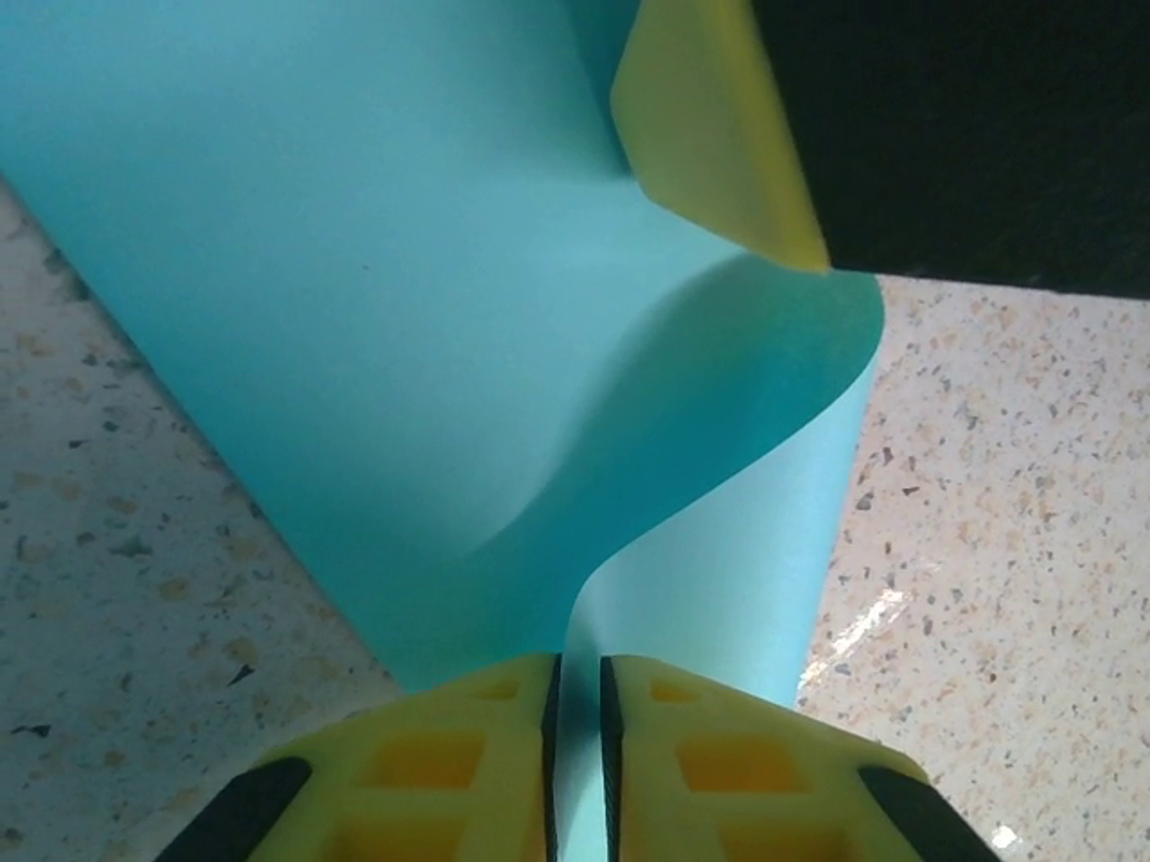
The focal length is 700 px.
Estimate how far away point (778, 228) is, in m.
0.068
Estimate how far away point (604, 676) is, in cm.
8.5
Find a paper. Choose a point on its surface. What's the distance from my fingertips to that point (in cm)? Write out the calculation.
Where the fingertips would meet: pixel (584, 686), depth ≈ 9.3 cm
Paper: pixel (489, 381), depth ≈ 9.8 cm
Ahead = object depth − fingertip depth = 9.8 − 9.3 = 0.5 cm
Right of the fingertips ≈ -1.3 cm
Down from the fingertips ≈ -4.1 cm
Total distance = √(ahead² + right² + down²) = √(0.5² + (-1.3)² + (-4.1)²) = 4.3 cm
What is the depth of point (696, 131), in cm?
7.5
